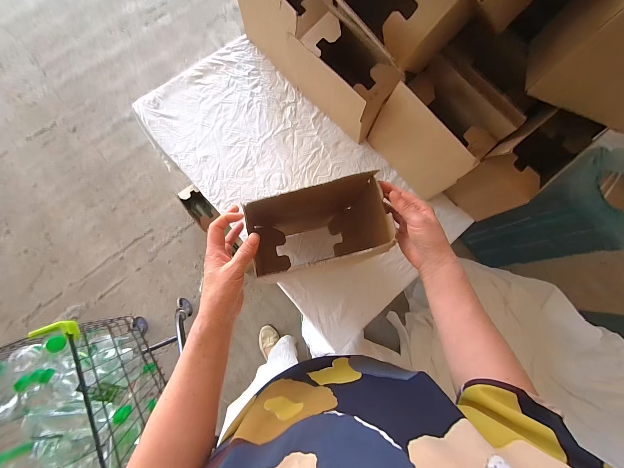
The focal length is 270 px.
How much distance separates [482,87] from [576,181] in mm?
729

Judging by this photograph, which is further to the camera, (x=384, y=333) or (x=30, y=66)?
(x=30, y=66)

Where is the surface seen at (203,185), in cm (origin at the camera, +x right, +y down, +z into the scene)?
(-27.5, -12.4, 67.5)

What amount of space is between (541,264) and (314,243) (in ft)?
4.911

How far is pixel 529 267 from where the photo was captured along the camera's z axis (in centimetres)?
148.9

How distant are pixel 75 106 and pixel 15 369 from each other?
1442 millimetres

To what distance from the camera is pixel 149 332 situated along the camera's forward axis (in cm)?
125.4

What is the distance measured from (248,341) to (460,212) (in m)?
1.074

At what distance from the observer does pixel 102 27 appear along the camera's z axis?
5.055 feet

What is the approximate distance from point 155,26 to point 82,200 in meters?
1.103

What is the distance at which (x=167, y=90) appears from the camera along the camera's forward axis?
71.9 centimetres

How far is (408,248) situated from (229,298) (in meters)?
0.269

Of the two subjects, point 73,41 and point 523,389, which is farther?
point 73,41

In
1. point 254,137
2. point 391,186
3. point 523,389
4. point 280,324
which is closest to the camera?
point 523,389

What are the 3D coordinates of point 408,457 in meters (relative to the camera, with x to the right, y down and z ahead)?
(0.071, 0.165, 0.195)

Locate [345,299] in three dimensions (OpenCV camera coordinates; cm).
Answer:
(8.0, 15.8, 63.6)

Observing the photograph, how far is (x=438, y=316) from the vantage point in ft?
1.217

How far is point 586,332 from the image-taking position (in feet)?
2.449

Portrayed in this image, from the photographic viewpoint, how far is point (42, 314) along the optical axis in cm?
126.0

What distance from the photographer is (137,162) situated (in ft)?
4.639

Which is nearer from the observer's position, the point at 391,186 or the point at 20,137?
the point at 391,186

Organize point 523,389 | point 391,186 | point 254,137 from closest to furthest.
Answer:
point 523,389
point 391,186
point 254,137

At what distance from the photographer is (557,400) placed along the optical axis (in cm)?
78.7
